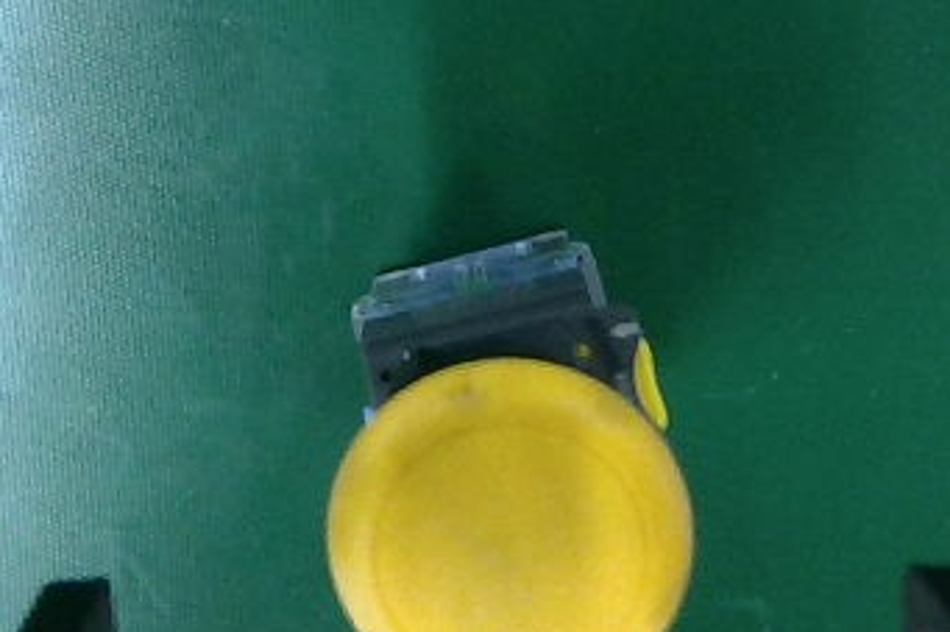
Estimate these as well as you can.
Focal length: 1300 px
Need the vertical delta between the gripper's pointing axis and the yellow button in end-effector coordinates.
14 millimetres up

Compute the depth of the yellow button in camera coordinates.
148 millimetres

